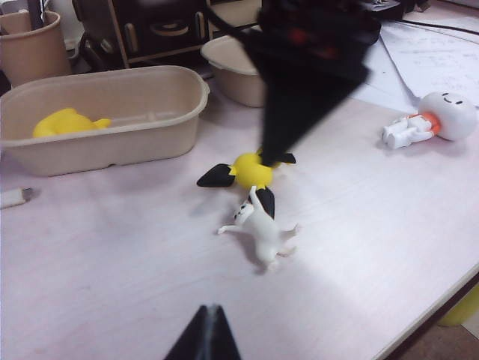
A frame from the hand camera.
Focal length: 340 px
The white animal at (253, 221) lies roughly 14.0 centimeters from the fingertips.
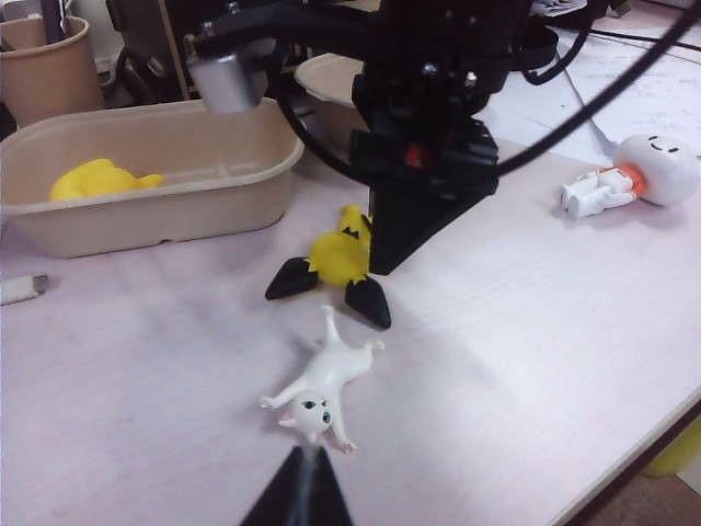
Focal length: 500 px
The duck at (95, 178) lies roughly 25.5 centimeters from the fingertips.
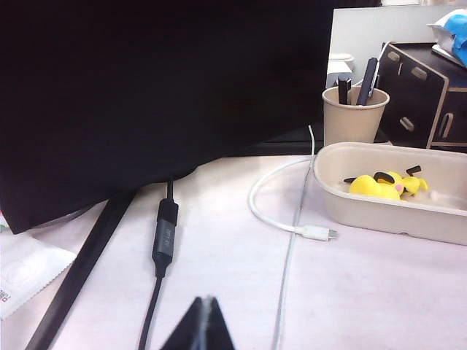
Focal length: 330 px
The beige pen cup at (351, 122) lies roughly 32.9 centimeters from the fingertips.
